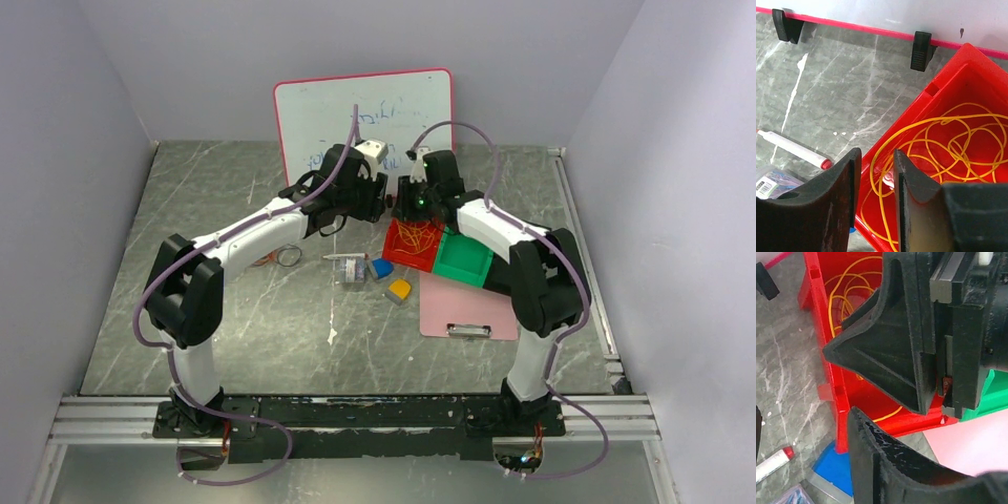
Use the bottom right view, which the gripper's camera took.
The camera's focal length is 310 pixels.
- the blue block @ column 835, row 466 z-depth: 277 mm
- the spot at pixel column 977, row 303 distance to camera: 105 mm
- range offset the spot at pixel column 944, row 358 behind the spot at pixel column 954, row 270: 51 mm
